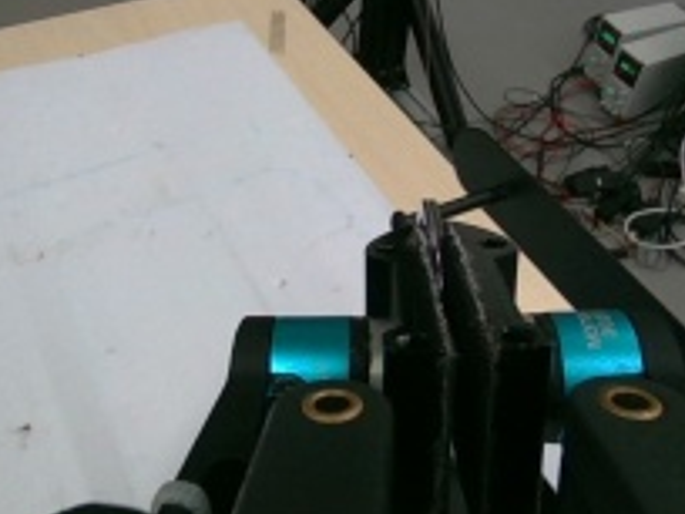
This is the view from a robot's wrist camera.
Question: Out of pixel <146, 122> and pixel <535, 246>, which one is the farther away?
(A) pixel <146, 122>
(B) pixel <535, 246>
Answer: A

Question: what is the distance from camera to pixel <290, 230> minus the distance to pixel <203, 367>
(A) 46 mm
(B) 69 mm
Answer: B

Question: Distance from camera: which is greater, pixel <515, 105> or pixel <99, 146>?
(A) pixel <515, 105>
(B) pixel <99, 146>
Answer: A

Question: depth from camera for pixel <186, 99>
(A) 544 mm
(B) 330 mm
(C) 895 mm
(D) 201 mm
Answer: A

